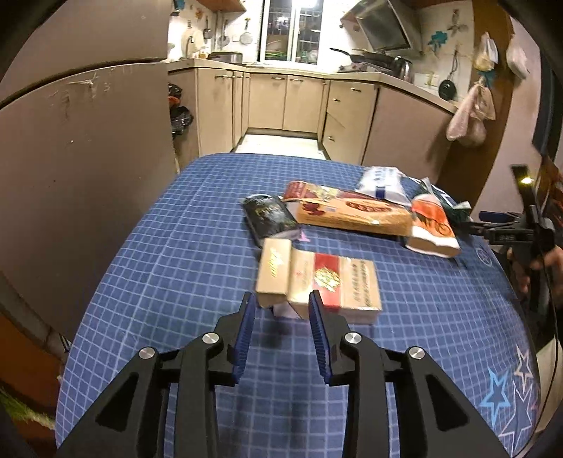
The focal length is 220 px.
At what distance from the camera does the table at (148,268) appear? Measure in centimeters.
19.2 cm
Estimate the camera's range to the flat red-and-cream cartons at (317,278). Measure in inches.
6.8 in
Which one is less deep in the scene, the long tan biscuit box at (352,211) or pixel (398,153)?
The long tan biscuit box at (352,211)
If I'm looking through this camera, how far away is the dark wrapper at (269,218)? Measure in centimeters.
23.2 cm
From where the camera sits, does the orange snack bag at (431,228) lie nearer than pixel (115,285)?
No
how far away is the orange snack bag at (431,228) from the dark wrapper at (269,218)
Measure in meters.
0.215 m
